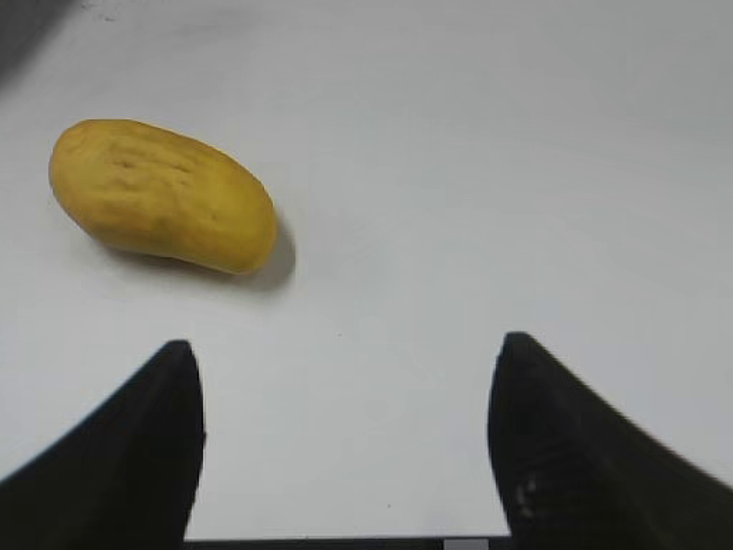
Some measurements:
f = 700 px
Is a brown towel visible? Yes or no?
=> No.
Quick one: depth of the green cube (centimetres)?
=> Not visible.
